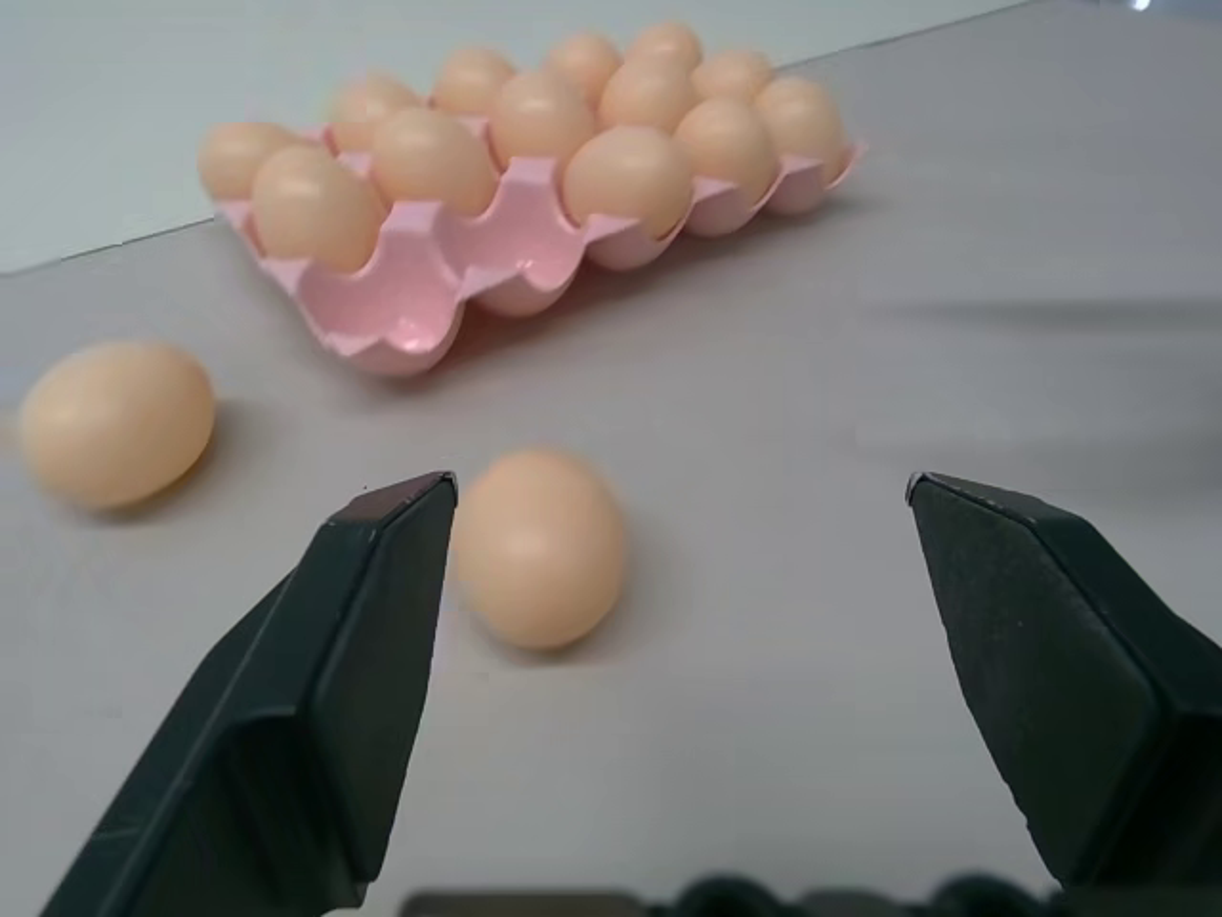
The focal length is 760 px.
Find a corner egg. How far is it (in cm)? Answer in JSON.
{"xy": [426, 157], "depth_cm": 24.9}
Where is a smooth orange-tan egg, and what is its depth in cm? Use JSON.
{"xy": [319, 214], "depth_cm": 23.4}
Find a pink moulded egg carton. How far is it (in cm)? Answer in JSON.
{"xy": [388, 316], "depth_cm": 23.7}
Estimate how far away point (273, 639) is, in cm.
6.4
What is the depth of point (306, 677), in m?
0.06
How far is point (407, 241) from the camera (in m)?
0.24
